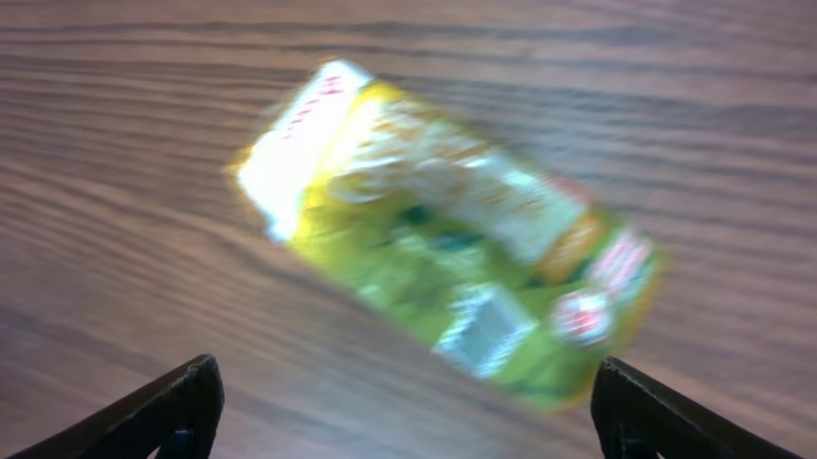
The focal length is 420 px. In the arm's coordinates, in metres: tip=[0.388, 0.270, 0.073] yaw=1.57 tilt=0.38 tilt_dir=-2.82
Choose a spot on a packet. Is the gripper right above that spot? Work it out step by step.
Packet: at (475, 247)
Going straight down, the gripper lands at: (429, 297)
Error right in the image ≈ 0.017 m
Error up in the image ≈ 0.026 m
Image right, in the arm's axes = (cos(yaw), sin(yaw)) = (cos(1.57), sin(1.57)) = (0.001, 1.000)
Image up, in the arm's axes = (-sin(yaw), cos(yaw)) = (-1.000, 0.001)
Move = error right · image right + error up · image up = 0.017 · (0.001, 1.000) + 0.026 · (-1.000, 0.001) = (-0.026, 0.017) m
Goal = tip + move = (0.388, 0.270) + (-0.026, 0.017) = (0.362, 0.287) m
Length of the move = √((-0.026)² + 0.017²) = 0.031 m
Lined up (within 0.02 m)? 0.031 ≥ 0.02, so no
